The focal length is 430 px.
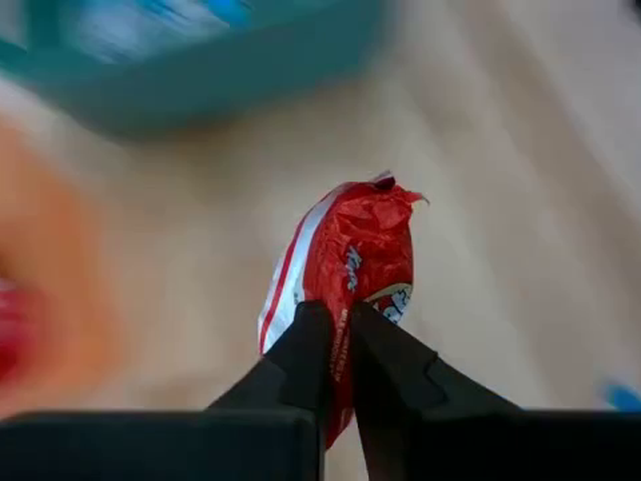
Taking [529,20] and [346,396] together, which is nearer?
[346,396]

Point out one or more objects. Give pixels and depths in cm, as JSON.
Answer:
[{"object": "red-wrapped candy", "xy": [346, 273], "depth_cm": 11.1}, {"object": "wrapper", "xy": [335, 310], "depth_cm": 10.0}]

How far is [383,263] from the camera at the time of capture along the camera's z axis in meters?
0.12

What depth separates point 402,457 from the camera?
0.06m

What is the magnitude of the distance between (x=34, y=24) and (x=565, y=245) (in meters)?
0.30

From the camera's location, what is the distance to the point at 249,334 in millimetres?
200

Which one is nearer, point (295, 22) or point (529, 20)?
point (295, 22)

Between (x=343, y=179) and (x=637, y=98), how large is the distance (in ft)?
0.52

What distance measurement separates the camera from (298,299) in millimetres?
109

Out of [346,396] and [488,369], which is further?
[488,369]

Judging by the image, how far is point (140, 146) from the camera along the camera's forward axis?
0.749 ft

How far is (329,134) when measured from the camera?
0.23 metres

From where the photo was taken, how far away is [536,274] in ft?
0.68

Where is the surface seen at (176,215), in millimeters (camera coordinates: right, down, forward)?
(-73, -13, 217)

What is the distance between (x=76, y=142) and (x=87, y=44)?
0.06 meters

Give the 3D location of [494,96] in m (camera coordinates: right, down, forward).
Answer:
(0.092, -0.076, 0.234)

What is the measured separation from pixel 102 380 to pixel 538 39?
0.29 m

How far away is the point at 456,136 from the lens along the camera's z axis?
0.23 meters
